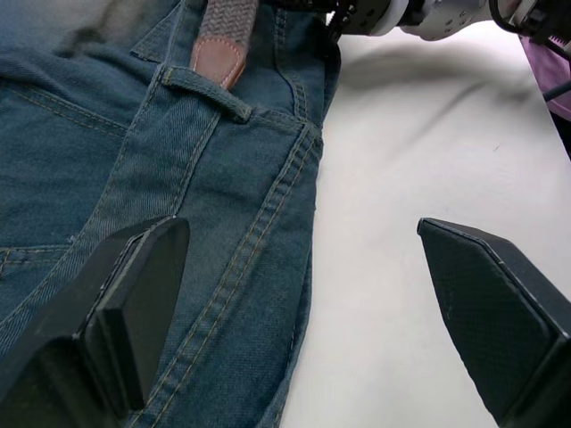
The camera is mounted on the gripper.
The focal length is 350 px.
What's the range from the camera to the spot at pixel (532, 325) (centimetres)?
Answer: Estimated at 6.0cm.
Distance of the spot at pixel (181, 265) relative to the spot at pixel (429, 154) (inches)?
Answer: I get 9.0in.
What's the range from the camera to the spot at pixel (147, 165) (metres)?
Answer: Around 0.169m.
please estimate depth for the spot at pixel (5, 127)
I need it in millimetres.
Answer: Estimated at 180mm.
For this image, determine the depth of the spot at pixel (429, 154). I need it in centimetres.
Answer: Maybe 26.9cm.
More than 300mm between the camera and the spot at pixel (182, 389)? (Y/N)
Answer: N
